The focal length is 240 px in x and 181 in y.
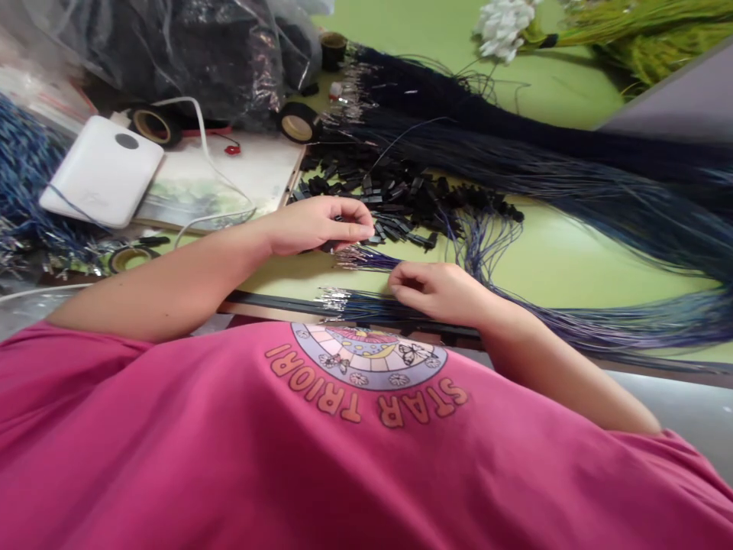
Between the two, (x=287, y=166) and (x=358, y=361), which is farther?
(x=287, y=166)

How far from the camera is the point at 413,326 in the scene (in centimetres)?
31.6

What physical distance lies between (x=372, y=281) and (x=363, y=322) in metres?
0.070

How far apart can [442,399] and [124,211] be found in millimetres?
393

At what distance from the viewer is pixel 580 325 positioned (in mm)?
356

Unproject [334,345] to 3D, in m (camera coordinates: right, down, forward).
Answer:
(-0.026, 0.074, 0.186)

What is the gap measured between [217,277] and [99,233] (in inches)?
8.29

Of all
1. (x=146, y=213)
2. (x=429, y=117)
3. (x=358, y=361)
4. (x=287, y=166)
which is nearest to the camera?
(x=358, y=361)

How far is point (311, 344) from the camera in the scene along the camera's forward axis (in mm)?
179

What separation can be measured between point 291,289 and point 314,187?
0.190 meters

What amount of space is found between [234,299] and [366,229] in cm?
19.5

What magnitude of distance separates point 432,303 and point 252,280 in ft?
0.693

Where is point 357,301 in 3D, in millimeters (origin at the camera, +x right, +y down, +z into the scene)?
(-12, 44, 302)

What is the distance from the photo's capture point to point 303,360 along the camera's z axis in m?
0.164

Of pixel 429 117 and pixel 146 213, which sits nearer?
pixel 146 213

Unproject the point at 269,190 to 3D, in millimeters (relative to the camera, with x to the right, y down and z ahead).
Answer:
(-123, -142, 290)

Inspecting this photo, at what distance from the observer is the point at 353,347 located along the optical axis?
19.1 cm

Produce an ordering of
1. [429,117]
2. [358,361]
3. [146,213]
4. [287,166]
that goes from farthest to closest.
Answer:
1. [429,117]
2. [287,166]
3. [146,213]
4. [358,361]

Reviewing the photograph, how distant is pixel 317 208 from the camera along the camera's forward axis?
218mm

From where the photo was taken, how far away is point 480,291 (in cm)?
23.9

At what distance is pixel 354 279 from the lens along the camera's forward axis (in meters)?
0.313

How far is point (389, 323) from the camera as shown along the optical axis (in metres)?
0.309
